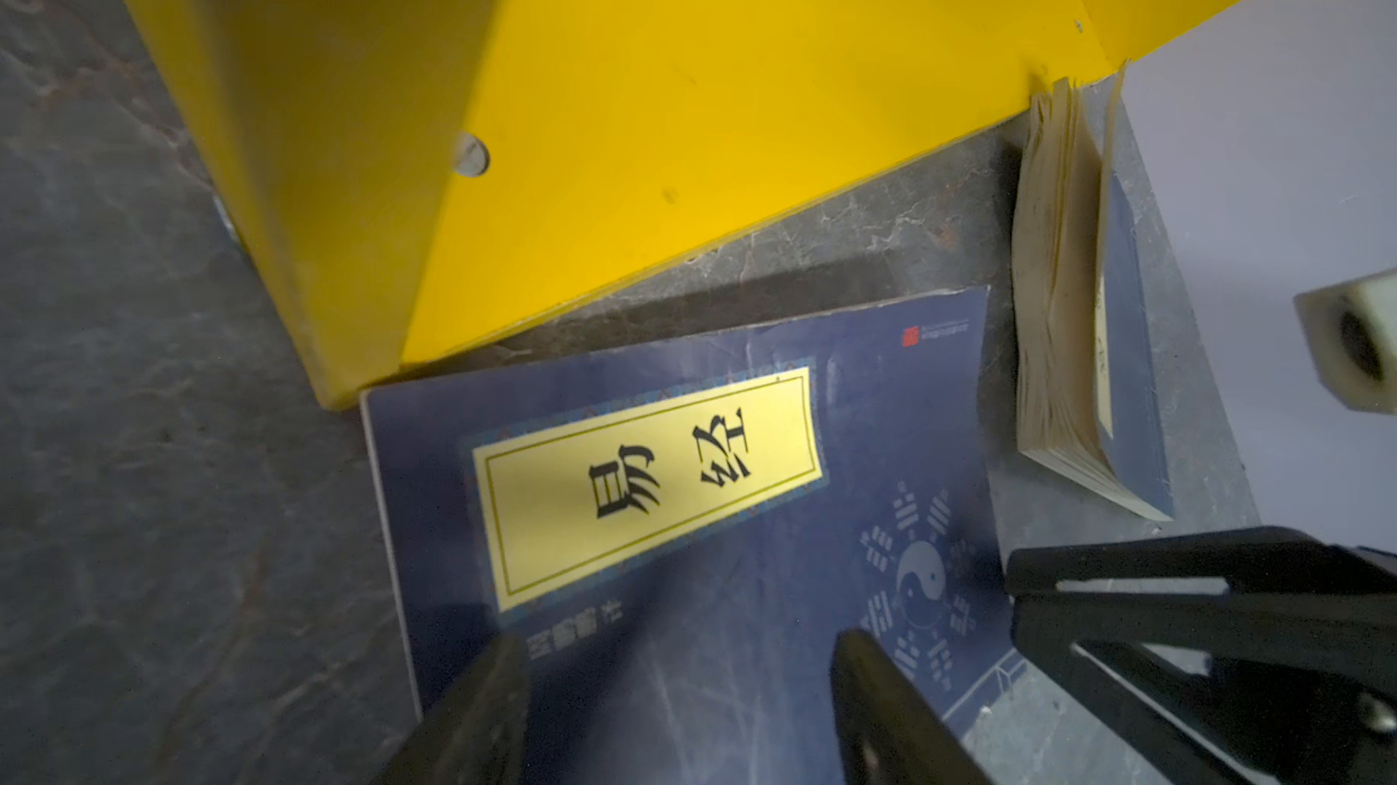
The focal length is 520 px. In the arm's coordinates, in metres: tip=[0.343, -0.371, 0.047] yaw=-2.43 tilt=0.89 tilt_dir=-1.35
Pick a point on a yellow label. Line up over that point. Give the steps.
Yellow label: at (596, 488)
Going straight down, the gripper lands at: (632, 652)
Offset right in the image ≈ -0.011 m
Offset up in the image ≈ 0.030 m
Image right, in the arm's axes = (cos(yaw), sin(yaw)) = (cos(-2.43), sin(-2.43)) = (-0.757, -0.653)
Image up, in the arm's axes = (-sin(yaw), cos(yaw)) = (0.653, -0.757)
Move = offset right * image right + offset up * image up = -0.011 * (-0.757, -0.653) + 0.030 * (0.653, -0.757) = (0.028, -0.016) m
Target = tip + move = (0.343, -0.371) + (0.028, -0.016) = (0.371, -0.387) m
Length of the move = sqrt(0.028^2 + (-0.016)^2) = 0.032 m
Lined up already (within 0.02 m)? 0.032 >= 0.02, so no
